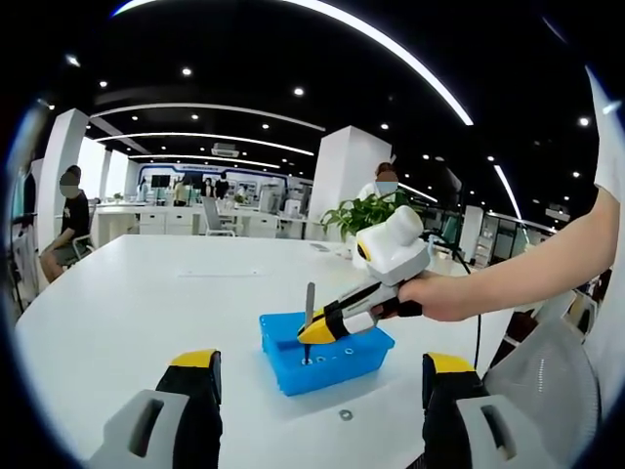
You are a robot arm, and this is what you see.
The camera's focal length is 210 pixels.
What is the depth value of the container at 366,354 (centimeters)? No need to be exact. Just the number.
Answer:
24
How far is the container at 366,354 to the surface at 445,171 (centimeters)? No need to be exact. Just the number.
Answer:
198
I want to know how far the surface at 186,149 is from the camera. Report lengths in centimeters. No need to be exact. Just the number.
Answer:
399
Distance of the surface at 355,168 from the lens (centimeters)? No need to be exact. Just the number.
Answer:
307
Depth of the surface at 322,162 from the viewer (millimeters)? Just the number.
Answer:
3522
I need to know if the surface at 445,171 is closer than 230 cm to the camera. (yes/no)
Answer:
Yes.
